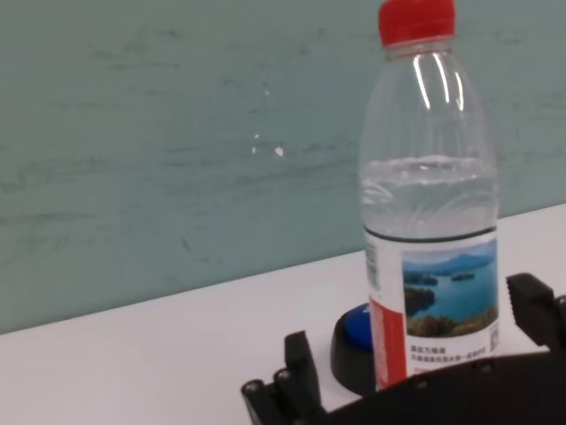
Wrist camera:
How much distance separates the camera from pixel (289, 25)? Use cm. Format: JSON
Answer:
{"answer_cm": 50.3}
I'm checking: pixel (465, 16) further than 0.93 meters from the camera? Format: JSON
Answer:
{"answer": false}
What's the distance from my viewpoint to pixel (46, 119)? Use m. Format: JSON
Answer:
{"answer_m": 0.449}
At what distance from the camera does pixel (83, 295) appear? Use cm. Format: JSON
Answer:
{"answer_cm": 49.6}
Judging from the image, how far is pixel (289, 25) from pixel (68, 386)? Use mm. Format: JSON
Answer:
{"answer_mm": 361}
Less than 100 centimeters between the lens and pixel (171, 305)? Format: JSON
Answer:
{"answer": true}
